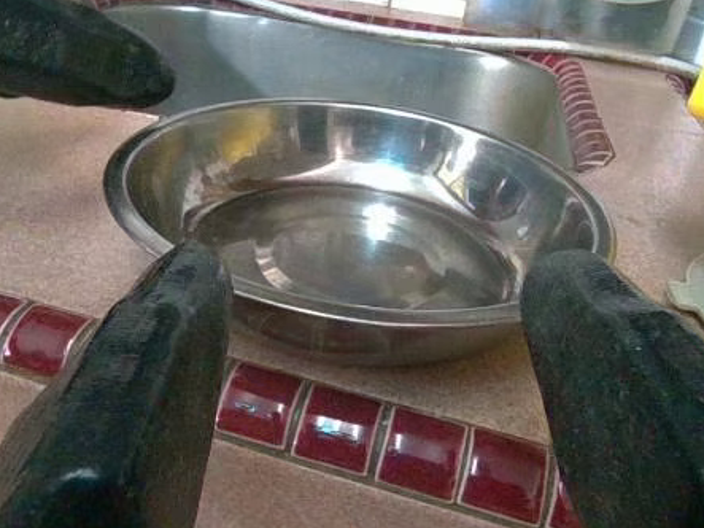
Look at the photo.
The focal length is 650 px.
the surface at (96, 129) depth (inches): 11
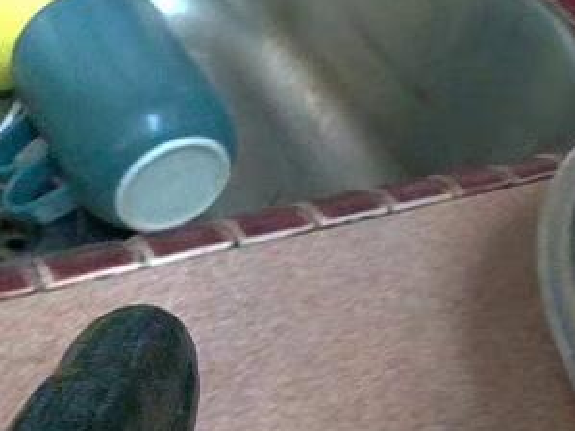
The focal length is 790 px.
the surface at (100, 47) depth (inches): 14
